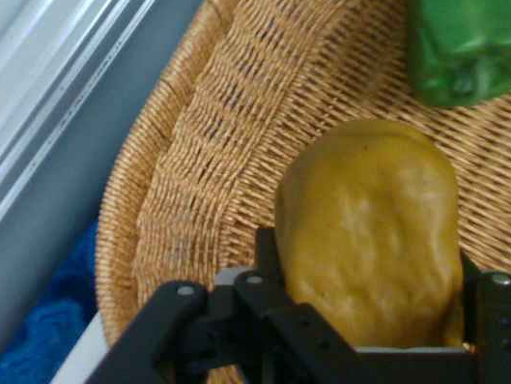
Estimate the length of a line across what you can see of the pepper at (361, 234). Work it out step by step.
Physical size ≈ 4.5 cm
Endpoints: (275, 236), (457, 232)
Apparent size = √((457 - 275)² + (236 - 232)²) = 182 px
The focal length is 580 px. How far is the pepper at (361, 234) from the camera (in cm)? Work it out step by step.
Depth = focal length · physical size / apparent size = 580 · 4.5 / 182 = 14.3 cm
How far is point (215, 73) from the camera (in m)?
0.31
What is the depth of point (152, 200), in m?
0.30
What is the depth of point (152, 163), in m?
0.29
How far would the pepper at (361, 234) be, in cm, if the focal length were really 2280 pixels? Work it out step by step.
Depth = focal length · physical size / apparent size = 2280 · 4.5 / 182 = 56.4 cm
